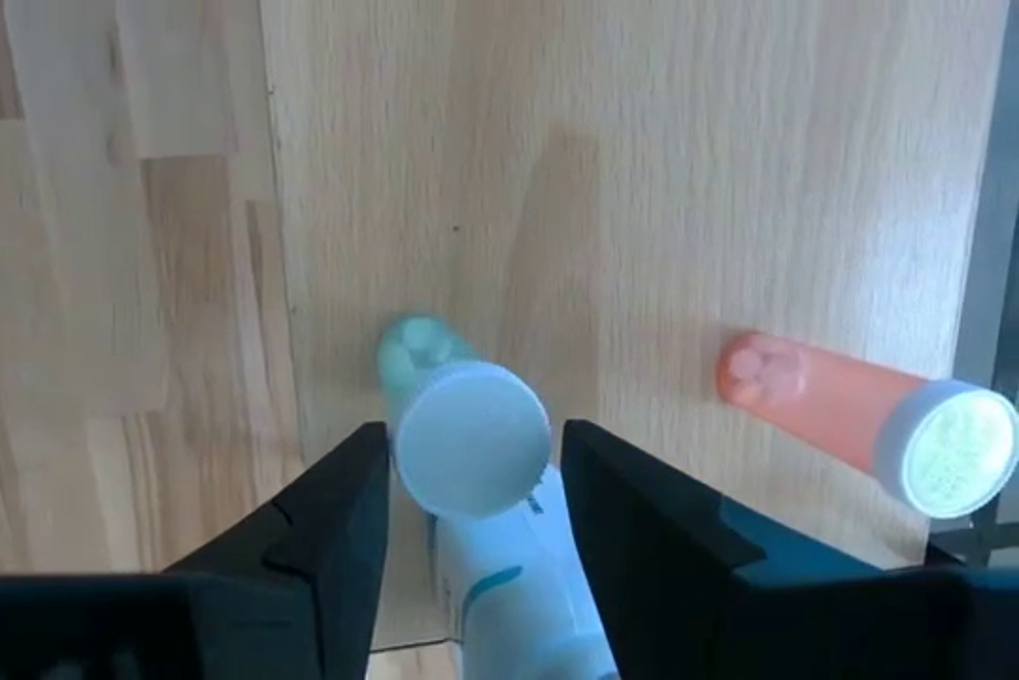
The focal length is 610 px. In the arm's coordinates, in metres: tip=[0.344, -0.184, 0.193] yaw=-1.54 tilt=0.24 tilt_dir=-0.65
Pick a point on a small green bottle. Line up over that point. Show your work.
Small green bottle: pixel (416, 350)
Going straight down, the gripper lands at: (486, 445)
Offset right in the image: about -0.007 m
Offset up in the image: about 0.009 m
Image right, in the arm's axes = (cos(yaw), sin(yaw)) = (cos(-1.54), sin(-1.54)) = (0.031, -1.000)
Image up, in the arm's axes = (-sin(yaw), cos(yaw)) = (1.000, 0.031)
Move = offset right * image right + offset up * image up = -0.007 * (0.031, -1.000) + 0.009 * (1.000, 0.031) = (0.009, 0.007) m
New position = tip + move = (0.344, -0.184) + (0.009, 0.007) = (0.353, -0.177) m
Length of the move = sqrt(0.009^2 + 0.007^2) = 0.011 m
Lined up already (within 0.02 m)? 0.011 < 0.02, so yes
